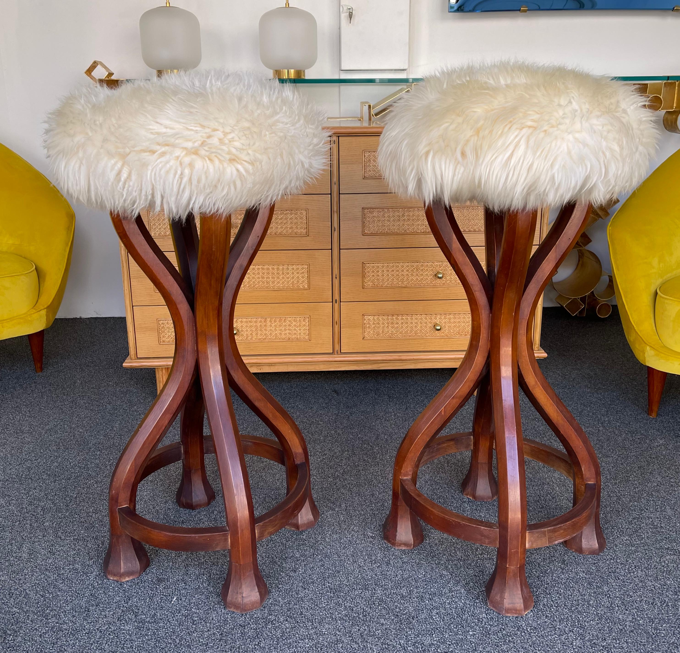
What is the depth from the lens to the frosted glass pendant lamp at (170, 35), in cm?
225.4
